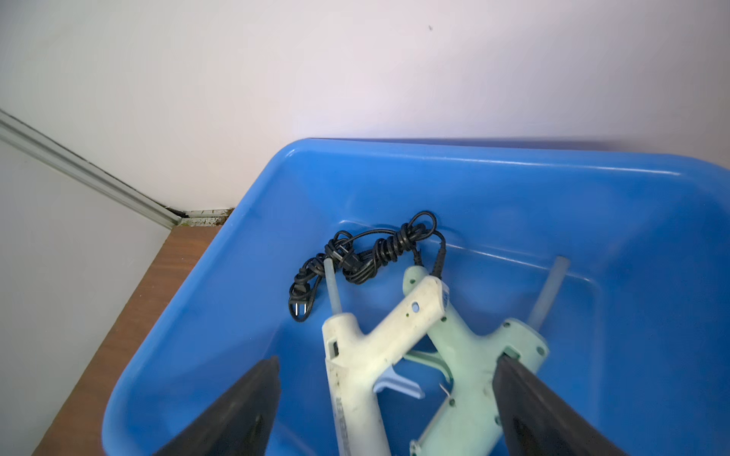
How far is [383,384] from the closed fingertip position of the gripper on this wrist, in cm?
14.8

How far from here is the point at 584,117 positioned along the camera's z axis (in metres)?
0.187

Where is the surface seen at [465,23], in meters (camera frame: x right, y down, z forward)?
(0.055, -0.119, 0.159)

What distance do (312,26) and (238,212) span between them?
18.4 centimetres

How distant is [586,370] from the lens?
0.693 feet

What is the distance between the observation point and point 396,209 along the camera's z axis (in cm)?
28.5

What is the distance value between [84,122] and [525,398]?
586 mm

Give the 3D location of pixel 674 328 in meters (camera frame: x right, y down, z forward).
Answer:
(0.182, 0.057, 0.155)

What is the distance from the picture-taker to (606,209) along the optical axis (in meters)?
0.182

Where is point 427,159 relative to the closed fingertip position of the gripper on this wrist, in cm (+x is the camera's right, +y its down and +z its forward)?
(3.8, -10.6, 11.9)

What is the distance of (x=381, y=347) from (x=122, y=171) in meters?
0.578

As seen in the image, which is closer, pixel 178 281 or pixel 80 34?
pixel 80 34

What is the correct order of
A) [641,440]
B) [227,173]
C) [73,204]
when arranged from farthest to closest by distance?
1. [73,204]
2. [227,173]
3. [641,440]

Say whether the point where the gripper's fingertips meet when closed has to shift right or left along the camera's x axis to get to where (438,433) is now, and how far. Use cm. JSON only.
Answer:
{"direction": "right", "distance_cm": 4.2}

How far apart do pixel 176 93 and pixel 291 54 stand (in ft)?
0.531

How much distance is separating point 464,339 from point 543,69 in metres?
0.196

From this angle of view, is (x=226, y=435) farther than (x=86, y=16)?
No

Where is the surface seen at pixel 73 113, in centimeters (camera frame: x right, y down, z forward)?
(-42.5, -15.2, 35.8)

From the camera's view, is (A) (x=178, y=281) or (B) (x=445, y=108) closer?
(B) (x=445, y=108)

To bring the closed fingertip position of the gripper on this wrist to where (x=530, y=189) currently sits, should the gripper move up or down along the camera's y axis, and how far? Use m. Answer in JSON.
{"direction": "up", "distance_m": 0.080}

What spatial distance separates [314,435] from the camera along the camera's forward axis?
0.254m

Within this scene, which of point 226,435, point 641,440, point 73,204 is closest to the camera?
point 226,435

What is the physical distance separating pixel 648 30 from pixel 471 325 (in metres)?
0.230

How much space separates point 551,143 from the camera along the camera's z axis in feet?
0.692

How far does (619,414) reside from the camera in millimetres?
182

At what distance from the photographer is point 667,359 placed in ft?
0.508

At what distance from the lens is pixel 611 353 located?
0.206 meters
